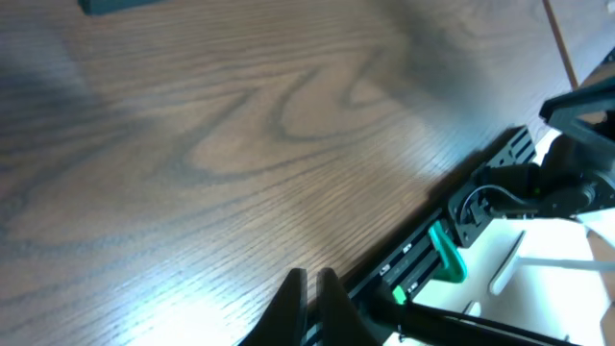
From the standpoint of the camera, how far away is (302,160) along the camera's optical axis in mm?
306

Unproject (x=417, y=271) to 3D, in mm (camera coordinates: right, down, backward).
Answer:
(120, 109, -346)

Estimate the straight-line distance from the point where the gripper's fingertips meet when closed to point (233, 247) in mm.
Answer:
178

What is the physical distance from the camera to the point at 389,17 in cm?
40.7

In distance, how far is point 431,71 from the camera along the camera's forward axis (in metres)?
0.442

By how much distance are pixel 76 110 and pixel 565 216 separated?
472mm

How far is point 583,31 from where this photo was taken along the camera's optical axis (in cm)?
85.8

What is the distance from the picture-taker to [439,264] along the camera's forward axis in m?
0.365

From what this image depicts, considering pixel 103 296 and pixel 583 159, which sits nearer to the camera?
pixel 103 296

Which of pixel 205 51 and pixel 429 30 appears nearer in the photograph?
pixel 205 51

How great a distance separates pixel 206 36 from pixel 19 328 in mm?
242

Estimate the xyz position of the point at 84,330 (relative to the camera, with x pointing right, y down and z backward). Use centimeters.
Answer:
(-14.6, 10.1, -20.0)

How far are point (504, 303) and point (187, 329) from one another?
0.509 meters

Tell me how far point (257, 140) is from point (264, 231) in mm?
81

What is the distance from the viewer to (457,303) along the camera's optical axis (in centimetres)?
40.8

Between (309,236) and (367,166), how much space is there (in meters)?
0.108

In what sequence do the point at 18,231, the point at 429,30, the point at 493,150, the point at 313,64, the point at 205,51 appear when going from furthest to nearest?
1. the point at 493,150
2. the point at 429,30
3. the point at 313,64
4. the point at 205,51
5. the point at 18,231

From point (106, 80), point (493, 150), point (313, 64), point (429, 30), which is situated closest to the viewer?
point (106, 80)

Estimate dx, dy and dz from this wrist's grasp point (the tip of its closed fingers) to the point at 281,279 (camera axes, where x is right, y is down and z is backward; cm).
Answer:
(-2.5, 6.1, -18.3)

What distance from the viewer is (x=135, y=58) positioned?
23.7 centimetres

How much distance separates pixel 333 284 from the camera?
79 mm

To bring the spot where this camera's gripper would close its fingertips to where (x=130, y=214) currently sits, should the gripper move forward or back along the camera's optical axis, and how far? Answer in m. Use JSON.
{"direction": "forward", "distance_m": 0.127}

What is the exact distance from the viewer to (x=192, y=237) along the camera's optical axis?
0.798 feet

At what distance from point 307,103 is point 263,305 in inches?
7.70

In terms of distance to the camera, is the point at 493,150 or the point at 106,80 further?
the point at 493,150

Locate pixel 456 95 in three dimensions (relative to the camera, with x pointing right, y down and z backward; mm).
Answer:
(222, -118, -469)

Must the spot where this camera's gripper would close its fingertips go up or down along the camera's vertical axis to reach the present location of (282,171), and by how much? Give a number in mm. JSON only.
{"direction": "up", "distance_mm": 36}
